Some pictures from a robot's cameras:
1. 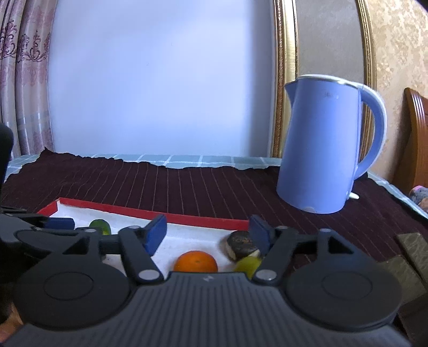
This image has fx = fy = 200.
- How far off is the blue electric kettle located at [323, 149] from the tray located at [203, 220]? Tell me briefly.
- That's roughly 0.215m.
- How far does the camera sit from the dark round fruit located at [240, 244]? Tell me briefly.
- 0.204m.
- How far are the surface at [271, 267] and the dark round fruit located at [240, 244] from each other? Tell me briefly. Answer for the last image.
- Approximately 0.151m.
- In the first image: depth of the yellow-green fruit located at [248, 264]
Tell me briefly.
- About 0.157m from the camera.
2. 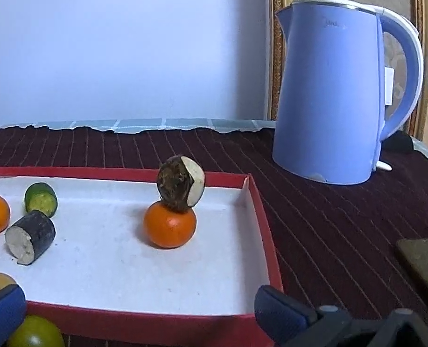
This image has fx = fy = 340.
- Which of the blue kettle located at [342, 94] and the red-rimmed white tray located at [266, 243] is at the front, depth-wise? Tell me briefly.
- The red-rimmed white tray.
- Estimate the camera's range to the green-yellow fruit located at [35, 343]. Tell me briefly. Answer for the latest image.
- The green-yellow fruit located at [35, 343] sits about 0.145m away.
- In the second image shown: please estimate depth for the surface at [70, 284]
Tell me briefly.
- 0.222m, roughly.
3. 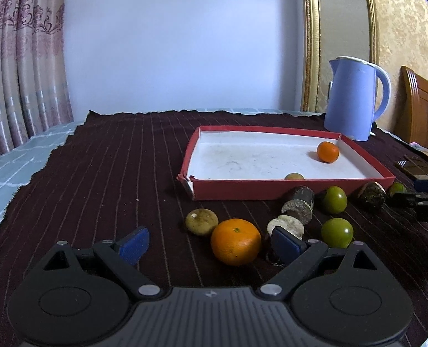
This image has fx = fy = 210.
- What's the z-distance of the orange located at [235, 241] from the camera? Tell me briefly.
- 0.152m, roughly.
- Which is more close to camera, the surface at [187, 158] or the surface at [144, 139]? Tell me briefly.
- The surface at [187, 158], I think.
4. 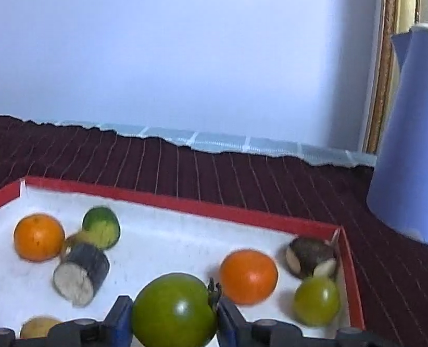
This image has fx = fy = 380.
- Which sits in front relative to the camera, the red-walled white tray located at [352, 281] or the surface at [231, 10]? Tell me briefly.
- I'd say the red-walled white tray located at [352, 281].
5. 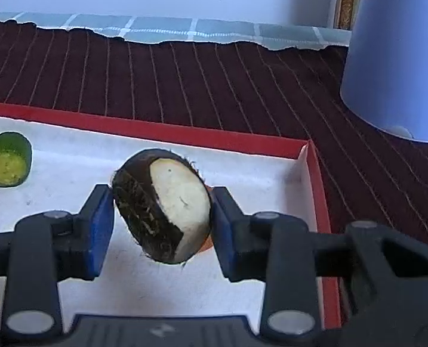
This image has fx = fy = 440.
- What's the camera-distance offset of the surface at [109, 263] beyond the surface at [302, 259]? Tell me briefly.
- My estimate is 0.157m.
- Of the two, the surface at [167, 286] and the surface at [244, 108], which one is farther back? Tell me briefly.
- It's the surface at [244, 108].
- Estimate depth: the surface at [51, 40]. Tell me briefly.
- It's roughly 0.501m from the lens.
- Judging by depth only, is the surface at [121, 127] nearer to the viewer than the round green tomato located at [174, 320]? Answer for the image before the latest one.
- no
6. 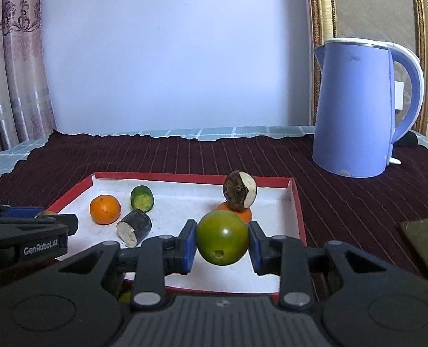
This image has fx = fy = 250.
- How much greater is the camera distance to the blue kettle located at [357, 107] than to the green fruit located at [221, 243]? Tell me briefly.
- About 0.225m.
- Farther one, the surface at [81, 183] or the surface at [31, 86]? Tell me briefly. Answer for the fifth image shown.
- Probably the surface at [31, 86].
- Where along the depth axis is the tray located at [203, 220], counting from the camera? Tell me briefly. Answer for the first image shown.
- 0.233m or so.
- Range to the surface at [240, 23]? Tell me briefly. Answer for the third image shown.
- It's 0.726m away.
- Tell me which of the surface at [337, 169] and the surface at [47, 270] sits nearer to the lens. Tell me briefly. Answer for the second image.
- The surface at [47, 270] is closer.
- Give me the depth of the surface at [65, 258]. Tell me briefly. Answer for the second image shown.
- About 0.248m.
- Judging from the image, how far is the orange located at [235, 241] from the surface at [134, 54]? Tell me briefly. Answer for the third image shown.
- Roughly 0.969m in a straight line.
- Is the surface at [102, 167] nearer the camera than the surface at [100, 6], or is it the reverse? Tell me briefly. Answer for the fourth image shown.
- That would be the surface at [102, 167].
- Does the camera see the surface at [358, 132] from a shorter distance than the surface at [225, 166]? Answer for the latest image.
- yes
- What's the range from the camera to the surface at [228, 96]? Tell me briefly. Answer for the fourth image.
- Maybe 0.876m.
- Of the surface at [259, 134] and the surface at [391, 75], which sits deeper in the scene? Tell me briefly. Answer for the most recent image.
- I'd go with the surface at [259, 134].
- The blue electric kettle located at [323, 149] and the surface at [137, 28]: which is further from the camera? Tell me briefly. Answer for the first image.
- The surface at [137, 28] is deeper.
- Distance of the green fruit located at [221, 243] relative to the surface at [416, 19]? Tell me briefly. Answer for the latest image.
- Straight line: 0.865m.
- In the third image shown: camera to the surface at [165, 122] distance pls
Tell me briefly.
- 0.527m or so.
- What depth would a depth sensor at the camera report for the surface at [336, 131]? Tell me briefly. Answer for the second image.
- It's 0.408m away.
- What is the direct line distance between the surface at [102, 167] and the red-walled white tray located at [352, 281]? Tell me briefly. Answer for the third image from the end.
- Straight line: 0.344m.
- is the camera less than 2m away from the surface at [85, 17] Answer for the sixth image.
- yes
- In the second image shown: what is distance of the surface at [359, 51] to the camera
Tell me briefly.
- Maybe 0.380m.
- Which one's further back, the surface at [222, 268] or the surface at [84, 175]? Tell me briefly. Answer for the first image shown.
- The surface at [84, 175] is further.
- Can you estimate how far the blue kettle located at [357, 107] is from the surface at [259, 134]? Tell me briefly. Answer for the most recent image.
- About 0.295m, straight-line.
